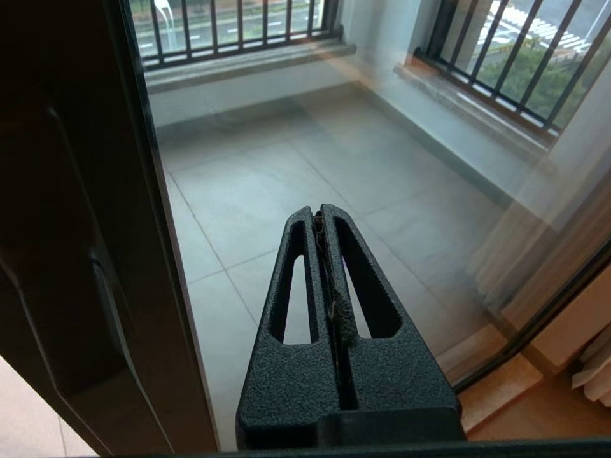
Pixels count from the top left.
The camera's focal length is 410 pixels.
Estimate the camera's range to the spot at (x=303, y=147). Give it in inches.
76.5 inches.

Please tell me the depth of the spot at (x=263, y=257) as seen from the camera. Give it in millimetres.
1496 millimetres.

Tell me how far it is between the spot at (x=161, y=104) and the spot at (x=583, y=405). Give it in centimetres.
190.7 centimetres.

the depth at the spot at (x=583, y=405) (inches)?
51.7 inches.

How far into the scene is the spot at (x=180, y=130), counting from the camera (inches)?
74.9 inches.

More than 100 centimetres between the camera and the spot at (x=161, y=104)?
Yep.

